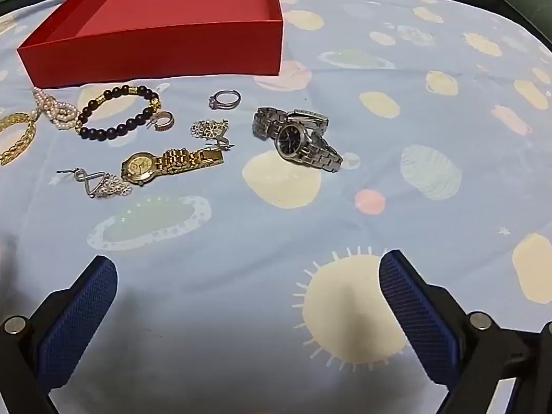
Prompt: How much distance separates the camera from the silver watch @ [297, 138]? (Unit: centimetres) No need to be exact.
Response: It's roughly 20 centimetres from the lens.

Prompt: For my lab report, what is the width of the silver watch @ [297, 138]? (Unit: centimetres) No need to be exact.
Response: Somewhere near 5 centimetres.

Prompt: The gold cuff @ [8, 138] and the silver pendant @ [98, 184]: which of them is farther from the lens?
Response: That would be the gold cuff.

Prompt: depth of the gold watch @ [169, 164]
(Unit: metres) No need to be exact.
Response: About 0.20 metres from the camera.

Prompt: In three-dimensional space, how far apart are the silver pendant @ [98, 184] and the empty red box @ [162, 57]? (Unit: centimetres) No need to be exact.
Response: Straight line: 12 centimetres.

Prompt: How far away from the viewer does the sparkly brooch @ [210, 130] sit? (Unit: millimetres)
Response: Its depth is about 220 millimetres.

